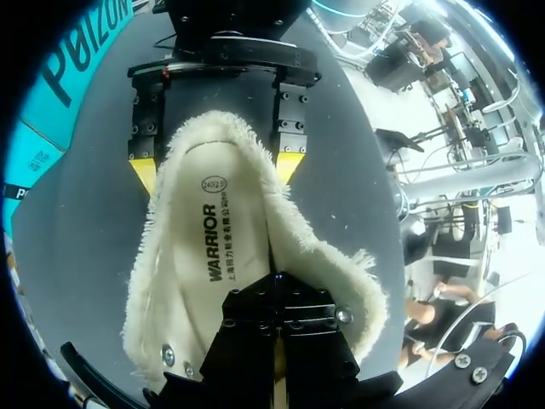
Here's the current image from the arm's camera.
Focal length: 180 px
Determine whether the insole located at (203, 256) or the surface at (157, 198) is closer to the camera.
the surface at (157, 198)
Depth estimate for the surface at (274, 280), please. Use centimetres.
9.8 cm
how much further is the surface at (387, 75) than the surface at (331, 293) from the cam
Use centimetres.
112.3 cm
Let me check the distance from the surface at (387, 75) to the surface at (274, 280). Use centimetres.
214.0 cm
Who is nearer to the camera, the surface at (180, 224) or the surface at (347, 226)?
the surface at (180, 224)
